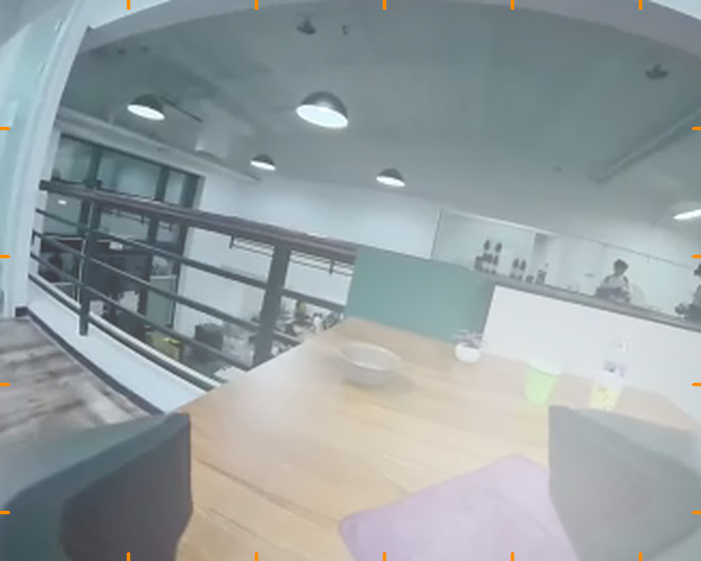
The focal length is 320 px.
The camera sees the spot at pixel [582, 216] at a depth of 12 ft.
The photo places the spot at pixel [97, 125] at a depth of 11 ft.
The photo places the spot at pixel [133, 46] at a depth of 10 ft.
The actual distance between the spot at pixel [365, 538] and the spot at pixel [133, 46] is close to 16 ft.
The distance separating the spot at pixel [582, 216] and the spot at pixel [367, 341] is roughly 14 ft.
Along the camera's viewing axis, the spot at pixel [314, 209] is 15 ft out.
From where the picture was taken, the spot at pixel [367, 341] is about 3 ft away.
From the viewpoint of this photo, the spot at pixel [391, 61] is 9 ft away.
